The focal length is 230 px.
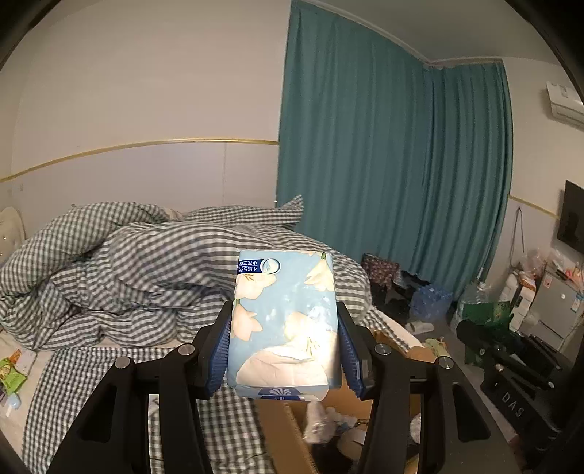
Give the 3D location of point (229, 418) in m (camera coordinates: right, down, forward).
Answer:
(-0.112, 0.348, 0.360)

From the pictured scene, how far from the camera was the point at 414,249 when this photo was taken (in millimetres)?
2179

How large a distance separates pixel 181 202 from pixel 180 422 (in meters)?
1.37

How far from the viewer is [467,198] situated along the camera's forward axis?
1.52m

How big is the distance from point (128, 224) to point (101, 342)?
36.9 cm

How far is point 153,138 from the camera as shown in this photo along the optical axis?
1031mm

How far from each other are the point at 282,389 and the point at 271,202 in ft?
4.61

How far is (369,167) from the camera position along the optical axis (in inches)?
66.13

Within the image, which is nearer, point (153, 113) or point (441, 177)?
point (153, 113)

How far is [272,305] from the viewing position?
4.09 inches

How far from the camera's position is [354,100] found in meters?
1.39

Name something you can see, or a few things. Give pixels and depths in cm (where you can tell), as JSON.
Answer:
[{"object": "checked duvet", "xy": [152, 270], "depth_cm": 46.3}, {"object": "bed", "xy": [79, 383]}]

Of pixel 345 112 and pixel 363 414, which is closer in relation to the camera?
pixel 363 414

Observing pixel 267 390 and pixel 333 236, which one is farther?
pixel 333 236

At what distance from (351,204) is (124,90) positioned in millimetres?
1868

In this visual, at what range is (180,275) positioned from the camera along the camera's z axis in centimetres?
46.5

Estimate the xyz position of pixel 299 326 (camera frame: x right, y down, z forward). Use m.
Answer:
(0.007, 0.035, 0.099)

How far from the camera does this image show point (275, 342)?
0.10 m
